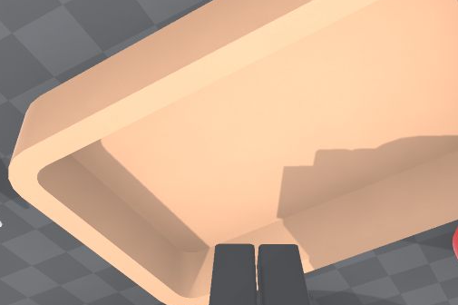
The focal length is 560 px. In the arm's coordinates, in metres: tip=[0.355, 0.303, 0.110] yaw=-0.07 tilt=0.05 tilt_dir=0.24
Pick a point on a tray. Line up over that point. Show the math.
Tray: at (303, 115)
Spot straight below the gripper: (243, 143)
Offset right in the picture ≈ 0.016 m
Offset up in the picture ≈ 0.010 m
Picture right, in the arm's axes = (cos(yaw), sin(yaw)) = (cos(-0.07), sin(-0.07)) = (0.998, -0.070)
Picture up, in the arm's axes = (-sin(yaw), cos(yaw)) = (0.070, 0.998)
Move = offset right × picture right + offset up × picture up = 0.016 × (0.998, -0.070) + 0.010 × (0.070, 0.998) = (0.017, 0.009) m
Goal = tip + move = (0.355, 0.303) + (0.017, 0.009) = (0.372, 0.312) m
Distance to move = √(0.017² + 0.009²) = 0.019 m
Lined up to begin with (within 0.02 m)? 0.019 < 0.02, so yes
